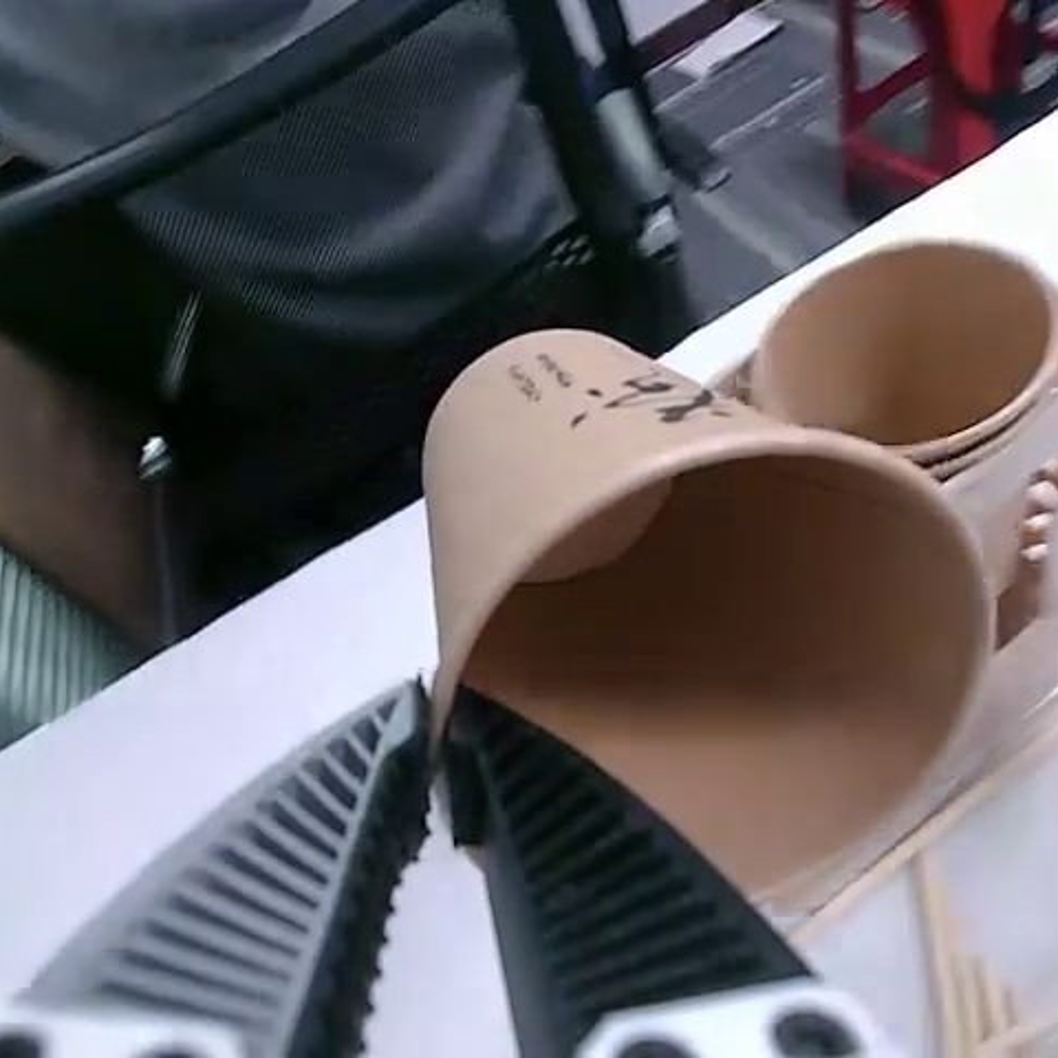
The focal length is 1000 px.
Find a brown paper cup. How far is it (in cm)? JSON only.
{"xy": [918, 347], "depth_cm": 29.5}
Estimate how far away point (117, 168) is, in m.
0.582
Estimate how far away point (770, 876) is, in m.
0.141
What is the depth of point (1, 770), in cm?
52.9
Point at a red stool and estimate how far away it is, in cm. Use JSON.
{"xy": [962, 133], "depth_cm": 126.8}
